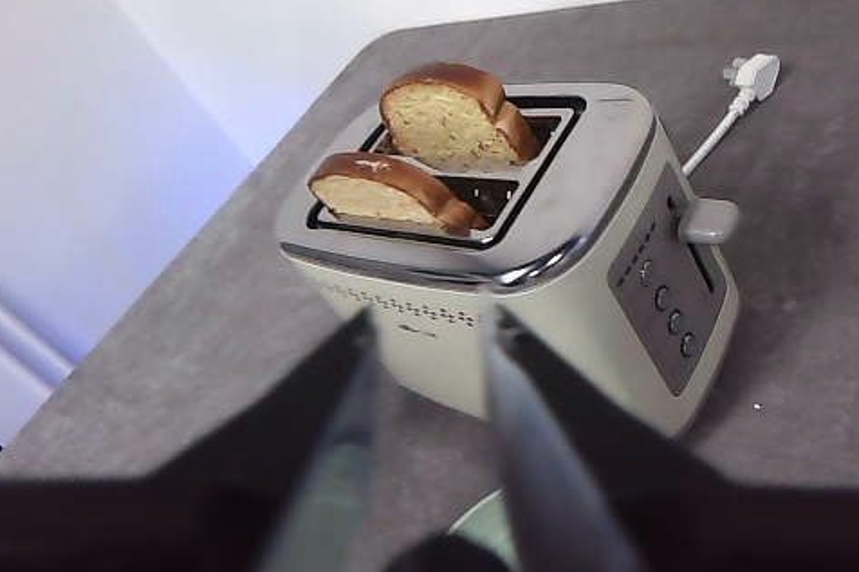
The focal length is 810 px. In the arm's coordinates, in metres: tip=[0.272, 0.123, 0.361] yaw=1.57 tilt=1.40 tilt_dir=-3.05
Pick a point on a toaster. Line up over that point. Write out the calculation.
Toaster: at (598, 242)
Going straight down, the gripper lands: below the image
Offset right in the image ~ 0.009 m
Offset up in the image ~ 0.216 m
Image right, in the arm's axes = (cos(yaw), sin(yaw)) = (cos(1.57), sin(1.57)) = (0.001, 1.000)
Image up, in the arm's axes = (-sin(yaw), cos(yaw)) = (-1.000, 0.001)
Move = offset right * image right + offset up * image up = 0.009 * (0.001, 1.000) + 0.216 * (-1.000, 0.001) = (-0.216, 0.009) m
Target = tip + move = (0.272, 0.123) + (-0.216, 0.009) = (0.056, 0.132) m
Distance to move = sqrt((-0.216)**2 + 0.009**2) = 0.216 m
Already lined up (within 0.02 m)? 0.216 >= 0.02, so no
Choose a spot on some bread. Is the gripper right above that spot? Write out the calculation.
Bread: at (446, 112)
Going straight down, the gripper lands: below the image
Offset right in the image ~ -0.053 m
Offset up in the image ~ 0.333 m
Image right, in the arm's axes = (cos(yaw), sin(yaw)) = (cos(1.57), sin(1.57)) = (0.001, 1.000)
Image up, in the arm's axes = (-sin(yaw), cos(yaw)) = (-1.000, 0.001)
Move = offset right * image right + offset up * image up = -0.053 * (0.001, 1.000) + 0.333 * (-1.000, 0.001) = (-0.333, -0.053) m
Target = tip + move = (0.272, 0.123) + (-0.333, -0.053) = (-0.061, 0.070) m
Distance to move = sqrt((-0.333)**2 + (-0.053)**2) = 0.337 m
Lined up (within 0.02 m)? 0.337 >= 0.02, so no
